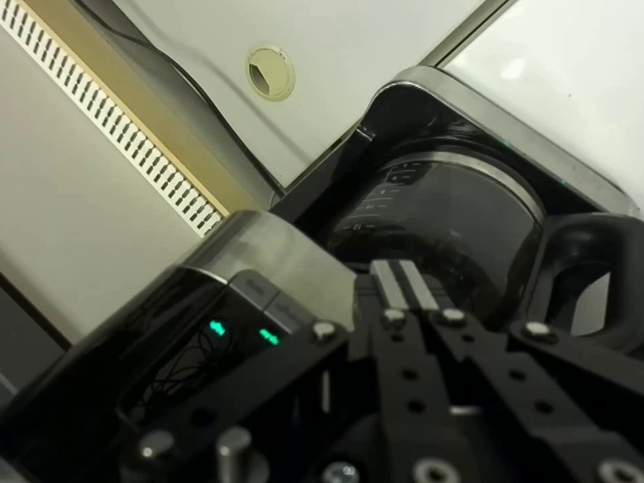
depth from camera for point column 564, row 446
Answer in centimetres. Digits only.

7.8

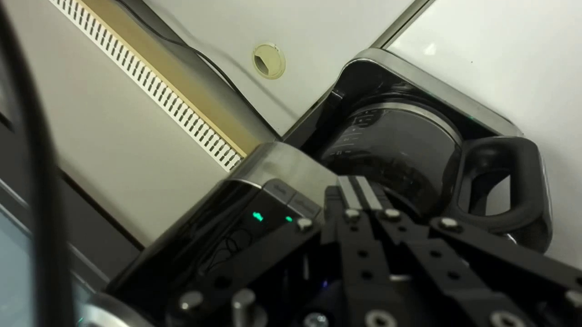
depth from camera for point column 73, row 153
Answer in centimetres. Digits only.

51.3

